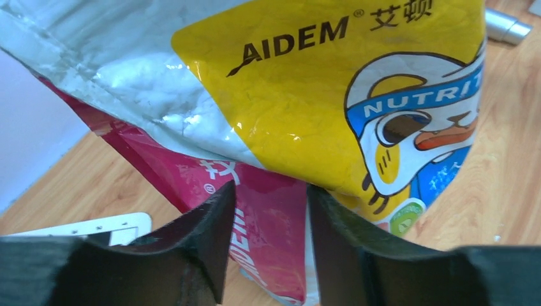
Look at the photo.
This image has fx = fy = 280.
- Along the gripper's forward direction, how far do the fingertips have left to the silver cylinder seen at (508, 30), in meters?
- 0.284 m.
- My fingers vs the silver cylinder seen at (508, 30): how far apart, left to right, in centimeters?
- 31.4 cm to the right.
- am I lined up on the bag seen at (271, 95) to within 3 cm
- No.
